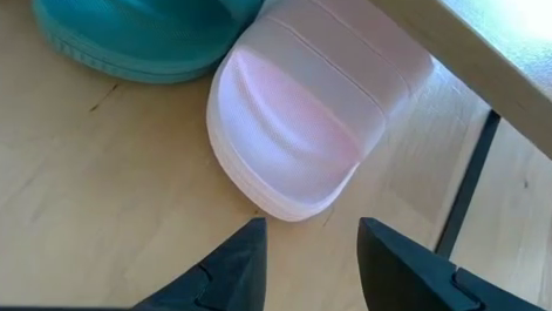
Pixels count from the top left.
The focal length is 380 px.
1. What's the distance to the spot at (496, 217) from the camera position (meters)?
0.274 meters
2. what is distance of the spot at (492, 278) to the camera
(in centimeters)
25.1 centimeters
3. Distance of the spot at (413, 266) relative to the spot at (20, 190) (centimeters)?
16.9 centimeters
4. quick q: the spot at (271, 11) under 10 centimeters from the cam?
no
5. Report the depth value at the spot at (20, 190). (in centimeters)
16.6 centimeters
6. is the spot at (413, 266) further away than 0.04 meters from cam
yes
